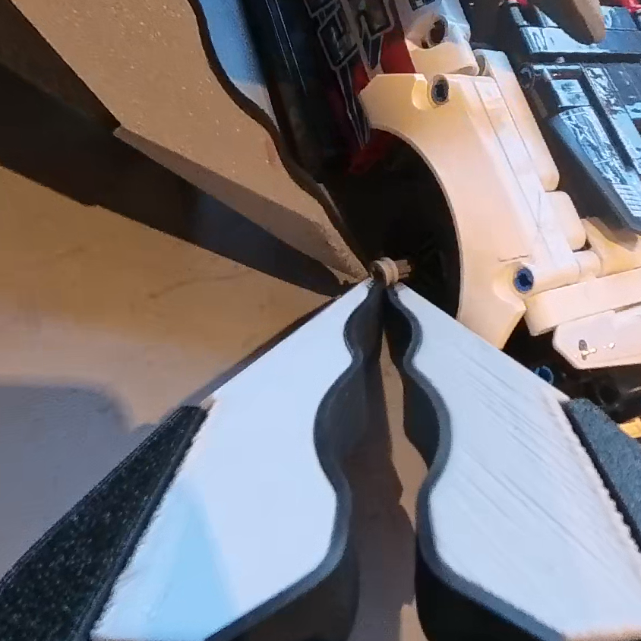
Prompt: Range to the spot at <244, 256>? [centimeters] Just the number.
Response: 16.8

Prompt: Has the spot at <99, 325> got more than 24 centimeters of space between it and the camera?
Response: nope

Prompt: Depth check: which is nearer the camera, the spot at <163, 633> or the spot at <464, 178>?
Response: spot at <163, 633>

